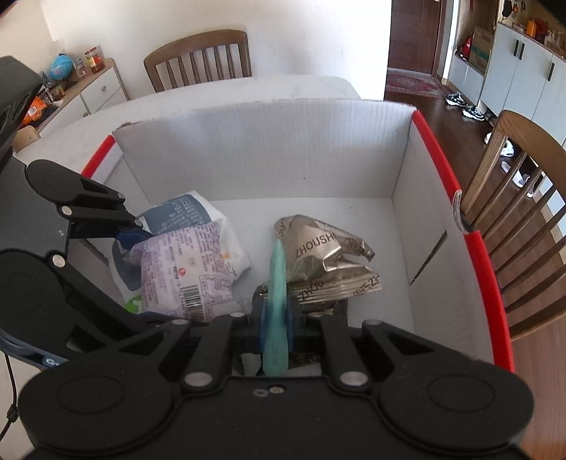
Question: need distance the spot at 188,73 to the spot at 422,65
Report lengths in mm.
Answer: 2476

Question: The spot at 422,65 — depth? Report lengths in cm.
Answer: 200.3

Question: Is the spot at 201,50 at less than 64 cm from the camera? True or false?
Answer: false

